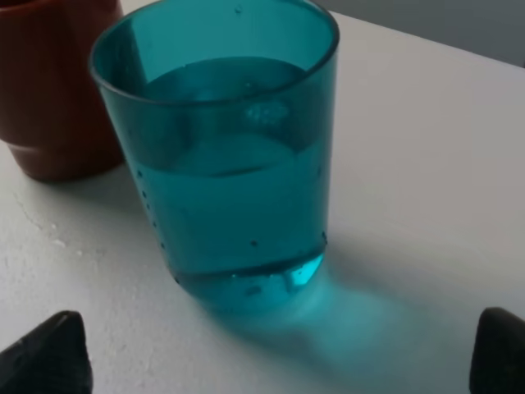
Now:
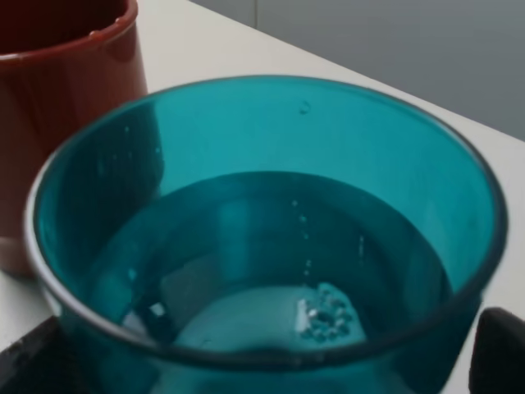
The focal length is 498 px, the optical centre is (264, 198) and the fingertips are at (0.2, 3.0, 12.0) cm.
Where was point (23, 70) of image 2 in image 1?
[34, 12]
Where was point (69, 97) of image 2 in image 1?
[69, 32]
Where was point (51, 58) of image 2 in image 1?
[53, 3]
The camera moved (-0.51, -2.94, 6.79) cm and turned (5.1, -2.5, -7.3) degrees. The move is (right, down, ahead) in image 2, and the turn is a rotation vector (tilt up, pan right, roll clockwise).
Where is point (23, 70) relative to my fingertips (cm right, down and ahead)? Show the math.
In image 1: (34, 12)
Lens distortion: small
With the camera's turn undone = (34, 12) rotated by (-5.1, 2.5, 7.3) degrees = (88, 39)
Disparity in x = 88 - 23 = 65 px
Pixels from centre = 88 - 264 = -176 px
Depth = (focal length × move right - pixels from centre × move ahead) / disparity = (498 × (-0.51) - (-176) × 6.79) / 65 = (-253.98 - (-1195.04)) / 65 = 941.06 / 65 = 14.5 cm
Right of the camera = (x - centre x) × depth / focal length = (23 - 264) × 14.5 / 498 = -7.0 cm
Down from the camera = (y - centre y) × depth / focal length = (70 - 198) × 14.5 / 498 = -3.7 cm
Offset = (right, down, depth) - fingertips = (-7.0, -3.7, 14.5) - (0.2, 3.0, 12.0) = (-7.2, -6.7, 2.5) cm
If I closed now, would that point be between the fingertips? no
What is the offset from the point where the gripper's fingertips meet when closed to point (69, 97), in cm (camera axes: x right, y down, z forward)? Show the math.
In image 1: (69, 32)
Lens distortion: small
With the camera's turn undone = (69, 32) rotated by (-5.1, 2.5, 7.3) degrees = (117, 61)
Disparity in x = 117 - 69 = 48 px
Pixels from centre = 117 - 264 = -147 px
Depth = (focal length × move right - pixels from centre × move ahead) / disparity = (498 × (-0.51) - (-147) × 6.79) / 48 = (-253.98 - (-998.13)) / 48 = 744.15 / 48 = 15.5 cm
Right of the camera = (x - centre x) × depth / focal length = (69 - 264) × 15.5 / 498 = -6.1 cm
Down from the camera = (y - centre y) × depth / focal length = (97 - 198) × 15.5 / 498 = -3.1 cm
Offset = (right, down, depth) - fingertips = (-6.1, -3.1, 15.5) - (0.2, 3.0, 12.0) = (-6.3, -6.1, 3.5) cm
If I closed now, would that point be between the fingertips? no
